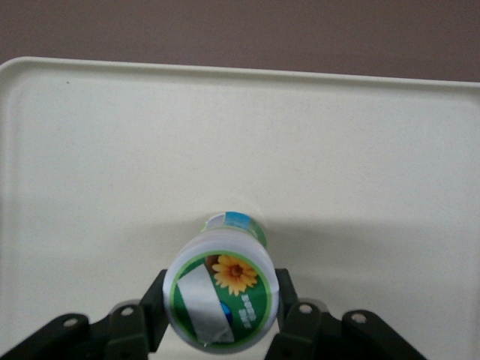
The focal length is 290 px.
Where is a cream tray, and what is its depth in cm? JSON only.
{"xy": [90, 150], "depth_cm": 22.3}
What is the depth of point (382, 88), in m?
0.215
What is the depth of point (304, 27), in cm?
21.7
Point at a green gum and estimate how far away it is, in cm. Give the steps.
Pixel: (222, 300)
Edges: (164, 302), (274, 269)
Size in the image = √((274 - 164)² + (302 - 269)²) = 115 px
True size ≈ 5.1 cm
Distance from the camera = focal length × true size / size in the image = 290 × 5.1 / 115 = 12.9 cm
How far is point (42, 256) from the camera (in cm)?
22.6
